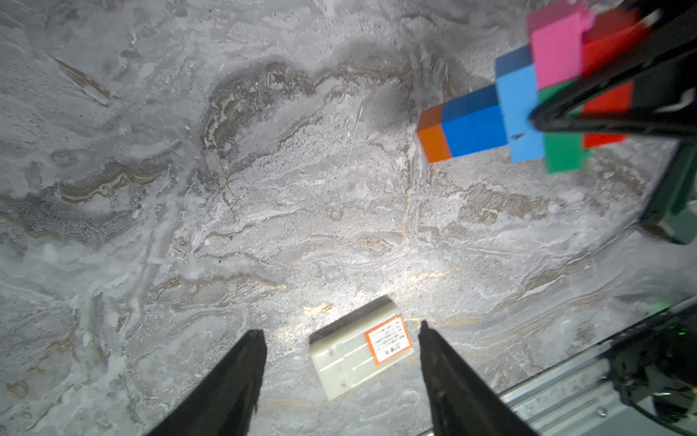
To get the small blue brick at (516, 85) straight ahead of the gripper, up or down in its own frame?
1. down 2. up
2
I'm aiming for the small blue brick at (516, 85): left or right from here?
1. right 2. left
1
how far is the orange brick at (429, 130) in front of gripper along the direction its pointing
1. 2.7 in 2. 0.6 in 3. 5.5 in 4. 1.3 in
3
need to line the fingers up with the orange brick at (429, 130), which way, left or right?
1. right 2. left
1
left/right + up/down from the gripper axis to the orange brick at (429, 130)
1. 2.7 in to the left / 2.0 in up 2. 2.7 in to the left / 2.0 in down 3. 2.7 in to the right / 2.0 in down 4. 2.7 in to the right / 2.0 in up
4
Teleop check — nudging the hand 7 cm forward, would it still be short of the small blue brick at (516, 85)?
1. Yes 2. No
1
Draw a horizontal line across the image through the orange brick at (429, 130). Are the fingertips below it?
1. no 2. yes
2
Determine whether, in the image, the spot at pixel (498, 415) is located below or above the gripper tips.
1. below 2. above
1
